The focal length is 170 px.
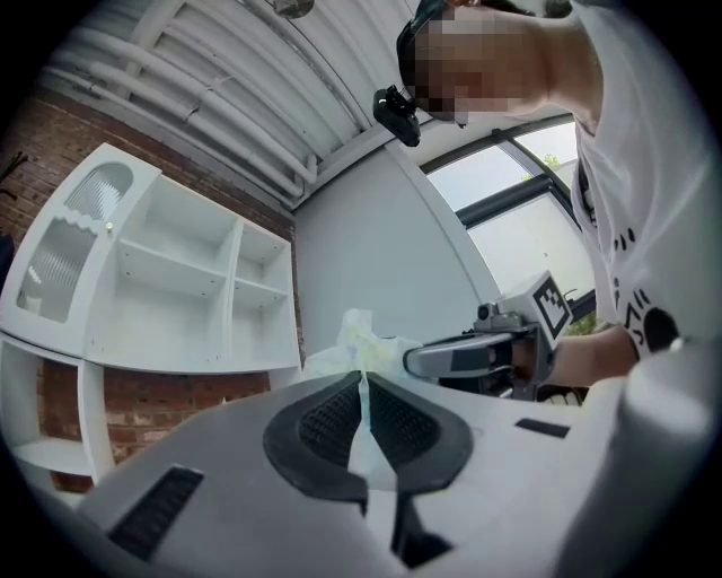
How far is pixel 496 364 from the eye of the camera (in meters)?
0.13

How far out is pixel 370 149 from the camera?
3.990 feet

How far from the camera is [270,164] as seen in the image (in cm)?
97.8

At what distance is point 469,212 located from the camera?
96.4 centimetres

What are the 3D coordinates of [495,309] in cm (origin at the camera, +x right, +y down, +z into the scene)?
(16.4, 2.5, 17.6)

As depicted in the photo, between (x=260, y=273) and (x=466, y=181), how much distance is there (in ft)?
5.29

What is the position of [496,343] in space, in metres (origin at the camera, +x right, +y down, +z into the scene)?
(0.123, 0.050, 0.127)

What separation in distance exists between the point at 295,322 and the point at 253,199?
112.0cm

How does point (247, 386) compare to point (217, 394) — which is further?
point (247, 386)

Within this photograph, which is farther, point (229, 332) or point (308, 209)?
point (308, 209)

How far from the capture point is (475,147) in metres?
1.09

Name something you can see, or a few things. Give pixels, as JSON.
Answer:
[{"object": "pack", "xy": [359, 344]}]

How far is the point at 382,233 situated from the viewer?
98.0 cm

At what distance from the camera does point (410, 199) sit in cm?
94.5

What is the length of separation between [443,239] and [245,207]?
52.77 inches

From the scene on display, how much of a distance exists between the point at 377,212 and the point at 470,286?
711 mm

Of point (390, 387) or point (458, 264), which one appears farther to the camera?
point (458, 264)

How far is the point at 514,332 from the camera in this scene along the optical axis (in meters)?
0.13
